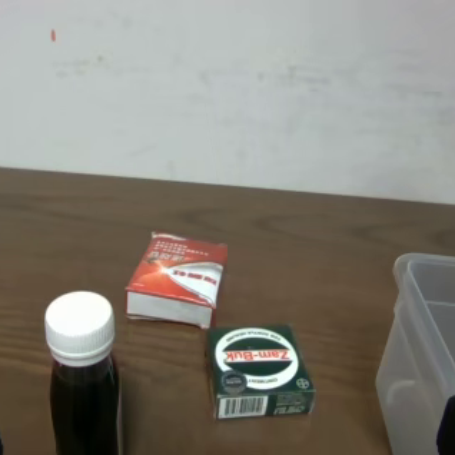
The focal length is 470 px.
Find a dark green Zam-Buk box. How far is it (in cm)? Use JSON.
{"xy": [259, 378], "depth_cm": 29.5}
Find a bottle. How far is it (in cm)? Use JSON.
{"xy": [85, 391], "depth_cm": 20.8}
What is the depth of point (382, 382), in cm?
31.9
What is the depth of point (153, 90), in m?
0.560
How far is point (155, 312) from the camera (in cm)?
36.5
